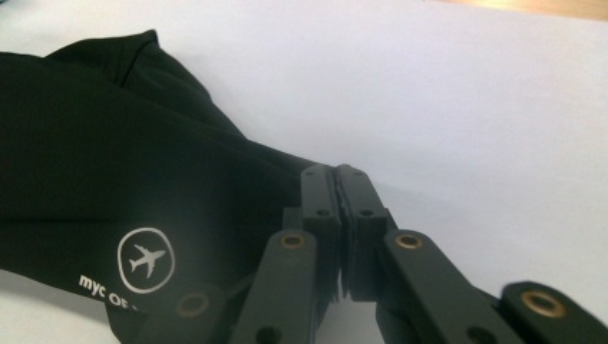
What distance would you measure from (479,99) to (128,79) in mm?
232

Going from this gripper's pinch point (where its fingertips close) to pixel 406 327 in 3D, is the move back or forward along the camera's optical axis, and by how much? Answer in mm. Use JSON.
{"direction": "back", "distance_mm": 52}

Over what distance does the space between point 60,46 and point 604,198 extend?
0.406m

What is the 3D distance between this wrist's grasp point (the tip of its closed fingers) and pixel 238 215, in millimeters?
52

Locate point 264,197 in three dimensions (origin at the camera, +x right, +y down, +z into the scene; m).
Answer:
(-0.019, 0.012, 0.150)

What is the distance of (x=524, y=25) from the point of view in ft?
0.821

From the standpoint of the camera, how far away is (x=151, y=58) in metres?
0.218

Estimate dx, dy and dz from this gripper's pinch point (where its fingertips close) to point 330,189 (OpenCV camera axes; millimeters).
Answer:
(-1, -1, -18)

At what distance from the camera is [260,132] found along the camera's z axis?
0.196 meters

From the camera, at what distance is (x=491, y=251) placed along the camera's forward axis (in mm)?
140

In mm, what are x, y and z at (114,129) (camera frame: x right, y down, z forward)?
(-102, -23, 167)

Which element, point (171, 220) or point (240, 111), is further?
point (240, 111)

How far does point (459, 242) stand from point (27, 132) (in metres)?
0.229

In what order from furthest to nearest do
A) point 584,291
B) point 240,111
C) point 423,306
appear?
1. point 240,111
2. point 584,291
3. point 423,306

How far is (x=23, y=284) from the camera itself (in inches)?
5.44

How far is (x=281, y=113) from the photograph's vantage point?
0.673 ft

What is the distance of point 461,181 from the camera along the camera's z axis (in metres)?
0.164

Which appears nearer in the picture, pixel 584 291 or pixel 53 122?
pixel 584 291

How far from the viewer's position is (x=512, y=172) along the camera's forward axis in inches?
6.48

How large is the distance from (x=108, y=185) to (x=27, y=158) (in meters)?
0.052

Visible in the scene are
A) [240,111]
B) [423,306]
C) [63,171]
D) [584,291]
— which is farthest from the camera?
[240,111]

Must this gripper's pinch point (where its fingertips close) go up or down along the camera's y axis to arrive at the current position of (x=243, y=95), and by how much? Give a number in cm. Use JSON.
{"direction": "up", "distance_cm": 6.1}

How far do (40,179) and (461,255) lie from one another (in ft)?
0.679

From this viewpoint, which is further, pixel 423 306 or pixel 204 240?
pixel 204 240

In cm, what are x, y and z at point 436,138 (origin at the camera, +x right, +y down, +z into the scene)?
(7.8, -2.0, 18.3)

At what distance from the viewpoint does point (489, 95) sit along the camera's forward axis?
203 mm

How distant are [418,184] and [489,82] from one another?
0.105 m
